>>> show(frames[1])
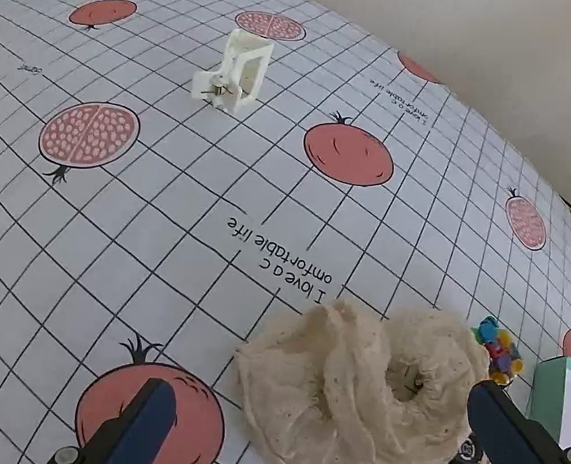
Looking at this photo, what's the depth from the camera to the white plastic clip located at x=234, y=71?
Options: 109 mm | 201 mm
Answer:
201 mm
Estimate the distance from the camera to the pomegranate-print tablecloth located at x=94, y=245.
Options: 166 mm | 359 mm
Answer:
166 mm
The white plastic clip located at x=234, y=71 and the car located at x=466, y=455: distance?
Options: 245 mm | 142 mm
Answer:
245 mm
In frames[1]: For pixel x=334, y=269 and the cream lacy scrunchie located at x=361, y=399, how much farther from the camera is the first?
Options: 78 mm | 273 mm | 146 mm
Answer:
78 mm
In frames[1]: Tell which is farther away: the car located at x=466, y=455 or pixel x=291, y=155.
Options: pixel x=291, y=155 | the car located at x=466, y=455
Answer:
pixel x=291, y=155
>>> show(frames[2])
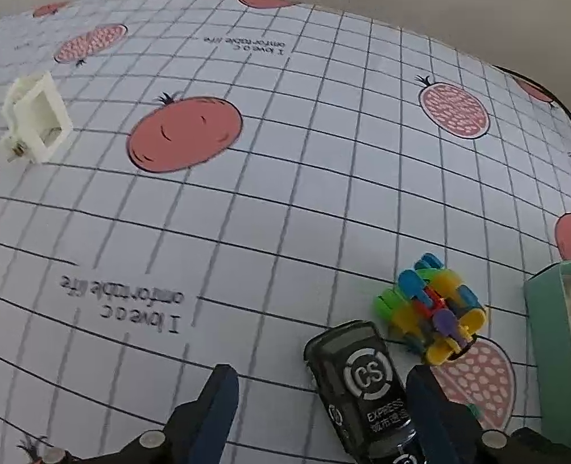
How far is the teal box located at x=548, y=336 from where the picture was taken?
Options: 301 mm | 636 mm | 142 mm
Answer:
142 mm
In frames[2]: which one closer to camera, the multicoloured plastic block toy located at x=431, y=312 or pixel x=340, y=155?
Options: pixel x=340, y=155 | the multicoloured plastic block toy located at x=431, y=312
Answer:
the multicoloured plastic block toy located at x=431, y=312
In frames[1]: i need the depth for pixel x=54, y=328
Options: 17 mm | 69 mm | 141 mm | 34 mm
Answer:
141 mm
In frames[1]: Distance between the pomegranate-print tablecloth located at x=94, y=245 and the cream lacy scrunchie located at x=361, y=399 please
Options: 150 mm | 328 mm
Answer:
150 mm
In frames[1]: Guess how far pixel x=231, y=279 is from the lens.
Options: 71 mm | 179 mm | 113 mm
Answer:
179 mm
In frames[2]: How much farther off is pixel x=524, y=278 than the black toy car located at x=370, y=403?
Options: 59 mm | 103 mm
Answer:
59 mm
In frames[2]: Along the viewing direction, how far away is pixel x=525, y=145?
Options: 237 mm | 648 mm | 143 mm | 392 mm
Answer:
237 mm
